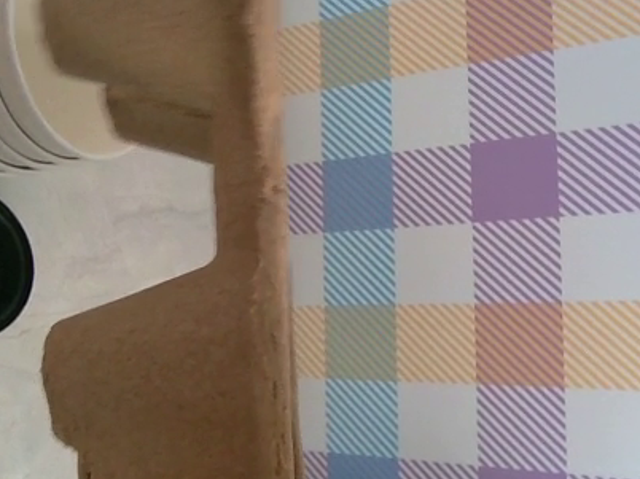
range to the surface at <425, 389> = 701 millimetres.
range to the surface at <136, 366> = 109 millimetres.
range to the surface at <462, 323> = 693 millimetres.
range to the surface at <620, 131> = 653 millimetres.
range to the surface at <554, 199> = 670 millimetres.
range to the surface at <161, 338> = 108 millimetres.
